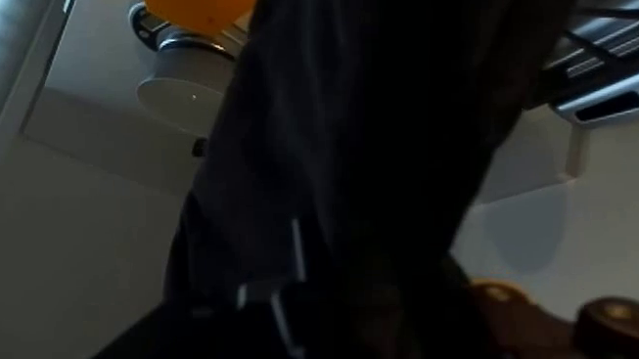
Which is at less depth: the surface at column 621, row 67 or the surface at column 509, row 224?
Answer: surface at column 621, row 67
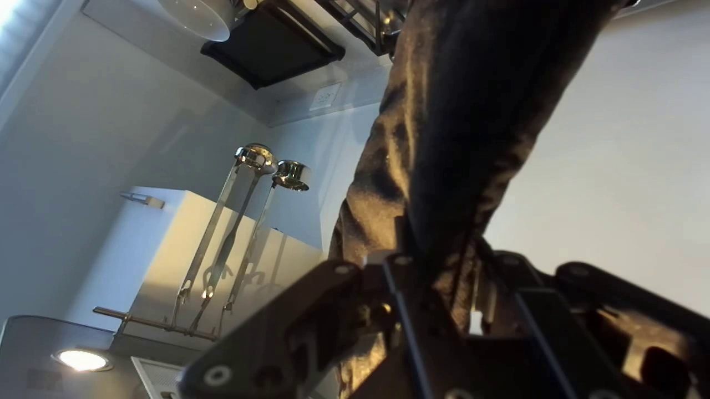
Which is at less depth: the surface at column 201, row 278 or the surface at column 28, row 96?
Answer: surface at column 201, row 278
